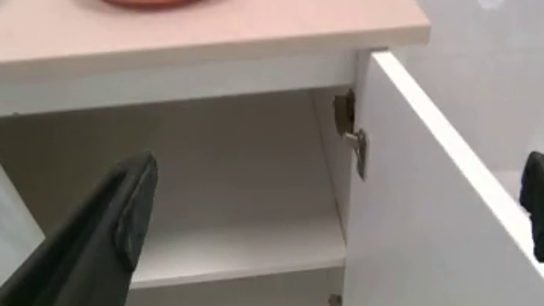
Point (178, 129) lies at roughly 87 cm from the camera.
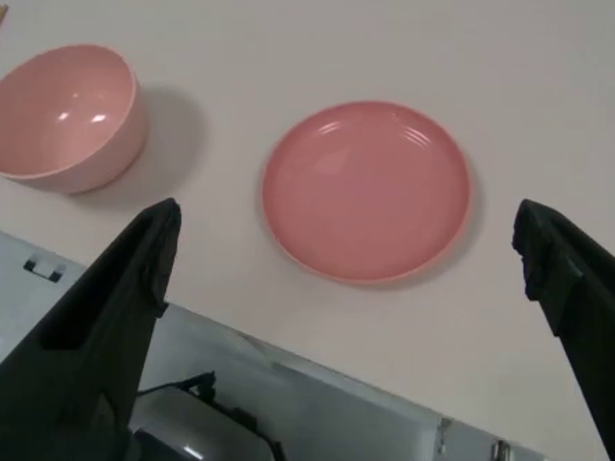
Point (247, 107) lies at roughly 44 cm from the camera.
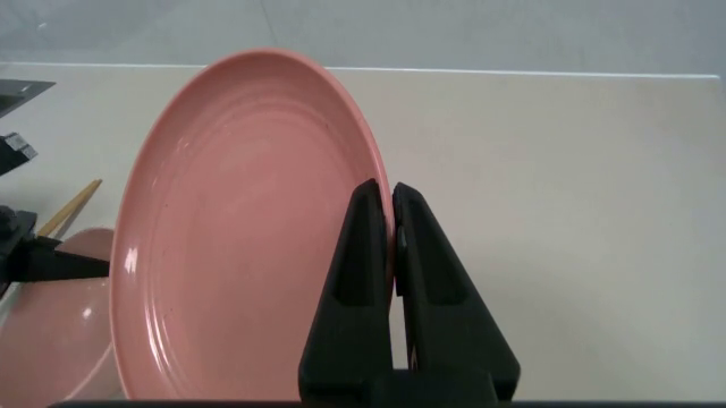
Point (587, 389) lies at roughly 25 cm from the camera.
